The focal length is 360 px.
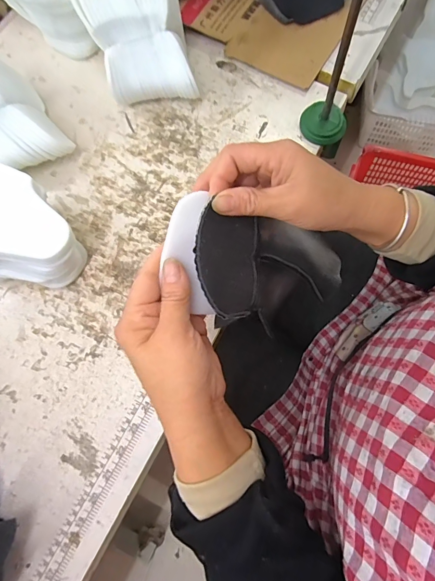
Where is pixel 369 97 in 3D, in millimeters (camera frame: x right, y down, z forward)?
(495, -628, 1058)

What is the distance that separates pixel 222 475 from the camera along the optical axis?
278 mm

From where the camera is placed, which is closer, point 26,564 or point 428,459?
point 428,459

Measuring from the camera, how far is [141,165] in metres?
0.490

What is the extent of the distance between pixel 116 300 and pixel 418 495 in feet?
1.201

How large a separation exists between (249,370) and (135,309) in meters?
0.231

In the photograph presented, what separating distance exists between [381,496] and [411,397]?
59mm

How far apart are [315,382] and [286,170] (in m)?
0.288

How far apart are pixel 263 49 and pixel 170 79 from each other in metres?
0.156

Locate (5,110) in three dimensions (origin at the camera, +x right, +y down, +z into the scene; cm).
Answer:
(-24.7, -21.6, 43.9)

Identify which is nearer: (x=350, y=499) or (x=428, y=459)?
(x=428, y=459)

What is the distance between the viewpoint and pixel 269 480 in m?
0.283

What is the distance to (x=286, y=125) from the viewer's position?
1.550 feet

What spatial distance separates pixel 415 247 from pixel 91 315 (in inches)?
14.52

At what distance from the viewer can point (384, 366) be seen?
0.845ft

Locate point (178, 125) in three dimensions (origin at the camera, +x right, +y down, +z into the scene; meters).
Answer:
(-0.052, -0.234, 0.495)

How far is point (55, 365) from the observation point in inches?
17.77

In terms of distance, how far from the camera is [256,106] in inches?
19.17

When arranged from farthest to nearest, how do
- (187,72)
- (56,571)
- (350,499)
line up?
1. (187,72)
2. (56,571)
3. (350,499)

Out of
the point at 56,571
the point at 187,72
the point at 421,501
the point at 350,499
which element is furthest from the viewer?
the point at 187,72

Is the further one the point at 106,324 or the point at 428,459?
the point at 106,324

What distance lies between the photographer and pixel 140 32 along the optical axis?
437 mm

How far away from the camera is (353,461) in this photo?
0.236m
